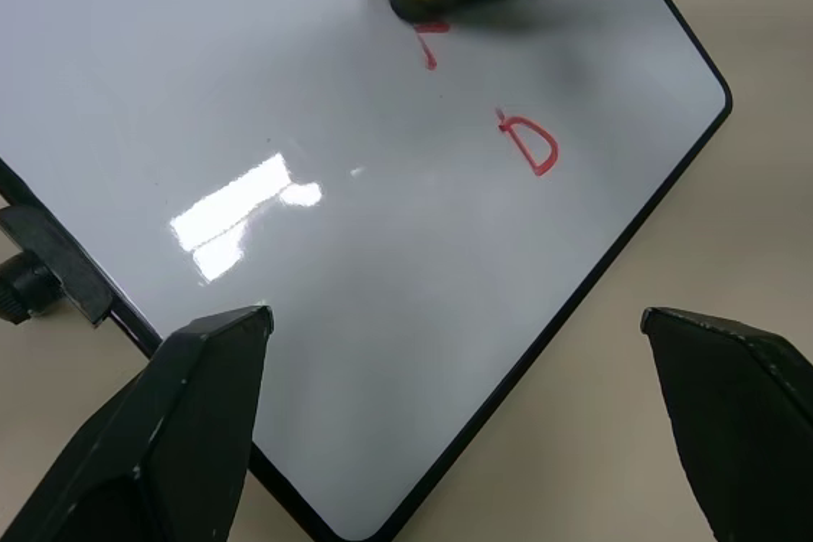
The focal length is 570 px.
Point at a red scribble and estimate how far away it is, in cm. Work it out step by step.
Location: (508, 123)
Edge pixels: (513, 116), (553, 166)
Size in pixels = √((553 - 513)² + (166 - 116)²) = 64 px
Physical size ≈ 2.0 cm
Depth = focal length × physical size / size in pixels = 570 × 2.0 / 64 = 17.8 cm
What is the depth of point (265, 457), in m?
0.121
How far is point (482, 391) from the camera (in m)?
0.154
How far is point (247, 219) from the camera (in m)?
0.131
